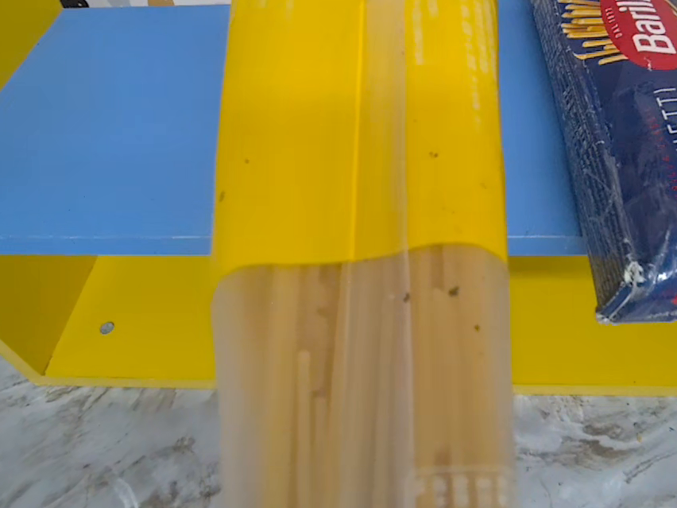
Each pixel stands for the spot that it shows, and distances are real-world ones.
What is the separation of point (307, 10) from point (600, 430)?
0.295 metres

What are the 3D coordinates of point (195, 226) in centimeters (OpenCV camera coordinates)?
(-6.5, -1.1, 25.6)

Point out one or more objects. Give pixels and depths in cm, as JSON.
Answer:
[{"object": "yellow-banded bag", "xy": [358, 126], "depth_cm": 10.3}, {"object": "Barilla box", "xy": [664, 126], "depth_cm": 19.4}]

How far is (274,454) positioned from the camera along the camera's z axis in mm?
76

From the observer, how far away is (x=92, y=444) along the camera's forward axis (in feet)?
1.155

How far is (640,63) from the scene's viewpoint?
21.9 cm

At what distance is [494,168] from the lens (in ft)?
0.313

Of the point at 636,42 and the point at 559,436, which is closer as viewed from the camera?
the point at 636,42

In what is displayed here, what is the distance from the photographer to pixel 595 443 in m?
0.306

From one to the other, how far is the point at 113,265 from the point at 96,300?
3.0 centimetres

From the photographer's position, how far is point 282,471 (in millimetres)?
75

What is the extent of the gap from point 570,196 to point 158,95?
9.18 inches

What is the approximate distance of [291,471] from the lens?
0.075 meters

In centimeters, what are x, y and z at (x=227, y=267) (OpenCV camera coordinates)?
(-2.0, 0.2, 9.9)

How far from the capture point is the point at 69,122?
315 millimetres

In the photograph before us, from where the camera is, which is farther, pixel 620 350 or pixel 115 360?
pixel 115 360

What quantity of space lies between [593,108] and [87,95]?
11.02 inches

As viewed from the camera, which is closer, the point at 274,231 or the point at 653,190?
the point at 274,231
